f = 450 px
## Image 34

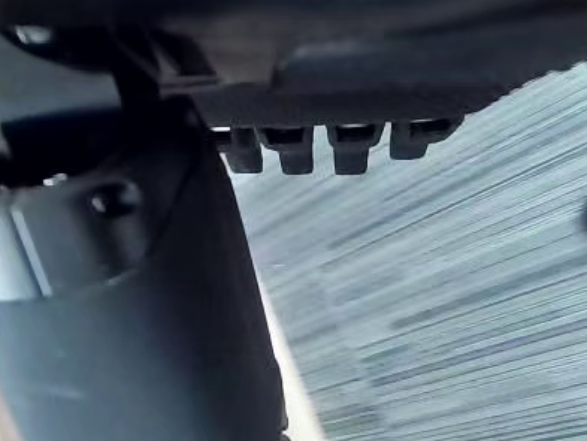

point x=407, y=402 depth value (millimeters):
622
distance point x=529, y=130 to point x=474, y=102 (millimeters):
543
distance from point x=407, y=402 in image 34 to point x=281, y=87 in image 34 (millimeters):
643
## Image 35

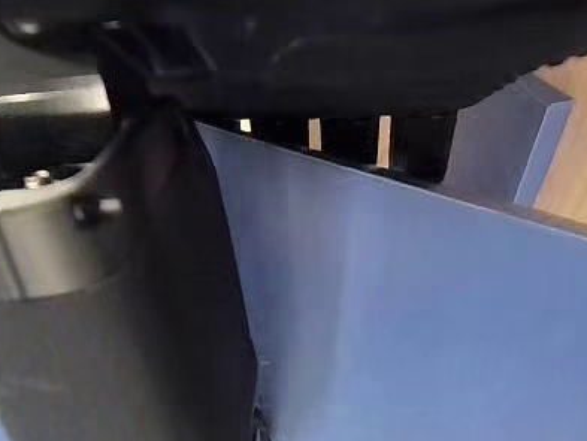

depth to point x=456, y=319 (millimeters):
97
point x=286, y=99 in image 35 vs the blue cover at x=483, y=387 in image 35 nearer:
point x=286, y=99 in image 35
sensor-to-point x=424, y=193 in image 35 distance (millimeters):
89
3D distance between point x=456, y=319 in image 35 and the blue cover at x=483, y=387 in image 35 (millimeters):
21
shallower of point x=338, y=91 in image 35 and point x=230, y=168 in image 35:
point x=338, y=91 in image 35
